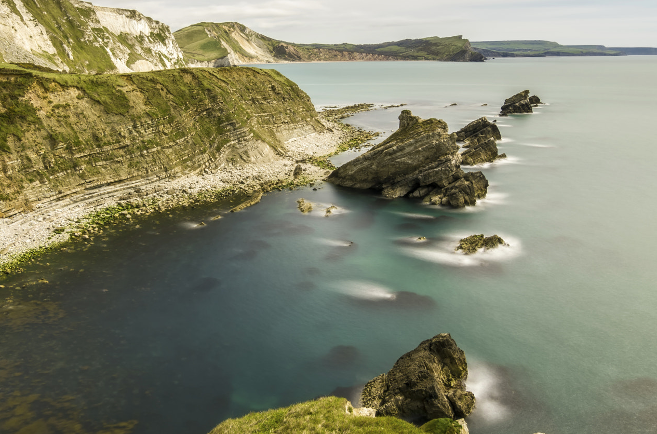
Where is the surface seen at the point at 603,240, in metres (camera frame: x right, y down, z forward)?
(29.98, 2.40, 57.68)

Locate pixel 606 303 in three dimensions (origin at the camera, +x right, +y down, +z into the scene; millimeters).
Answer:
(22857, 7073, 43958)

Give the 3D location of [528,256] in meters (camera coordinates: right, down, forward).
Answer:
(20.05, 3.85, 52.42)

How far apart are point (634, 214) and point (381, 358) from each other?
4843 centimetres

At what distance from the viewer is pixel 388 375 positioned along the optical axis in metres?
30.2

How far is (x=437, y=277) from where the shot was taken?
1837 inches

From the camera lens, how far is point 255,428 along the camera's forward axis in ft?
67.0

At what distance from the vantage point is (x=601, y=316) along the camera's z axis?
4185cm

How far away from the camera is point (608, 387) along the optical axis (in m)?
33.2

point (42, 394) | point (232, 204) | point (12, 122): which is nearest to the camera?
point (42, 394)

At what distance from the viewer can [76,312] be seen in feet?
116

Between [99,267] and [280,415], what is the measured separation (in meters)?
29.0

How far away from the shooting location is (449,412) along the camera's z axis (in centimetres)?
2785

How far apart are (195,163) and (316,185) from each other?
19.0 metres

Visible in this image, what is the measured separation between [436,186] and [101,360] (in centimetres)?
5168

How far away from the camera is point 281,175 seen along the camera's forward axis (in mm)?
78836

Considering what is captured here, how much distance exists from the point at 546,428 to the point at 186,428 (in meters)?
19.9

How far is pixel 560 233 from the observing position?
58.9 metres

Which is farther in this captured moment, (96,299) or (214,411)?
(96,299)

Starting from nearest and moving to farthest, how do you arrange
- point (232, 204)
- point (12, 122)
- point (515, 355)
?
1. point (515, 355)
2. point (12, 122)
3. point (232, 204)

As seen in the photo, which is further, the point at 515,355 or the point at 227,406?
the point at 515,355

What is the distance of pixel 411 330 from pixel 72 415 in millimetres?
23785

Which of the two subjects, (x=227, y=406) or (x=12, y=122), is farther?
(x=12, y=122)
